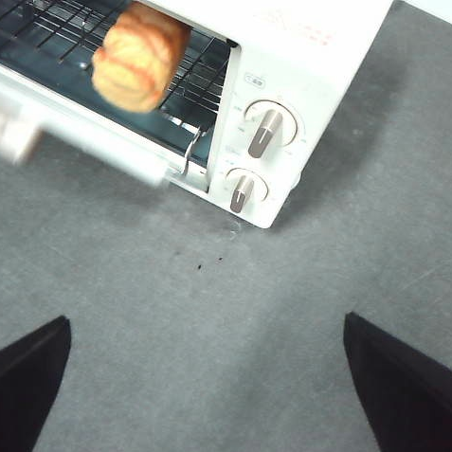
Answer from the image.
Question: Along the line the hand is pointing, how far ahead of the fingertips does the bread seen at (135,63) lie, in millimeters?
Answer: Approximately 225mm.

Question: Could you tell me the side and height adjustment to line the gripper up with the bread seen at (135,63), in millimeters?
Answer: Adjust 52mm to the left and 69mm up.

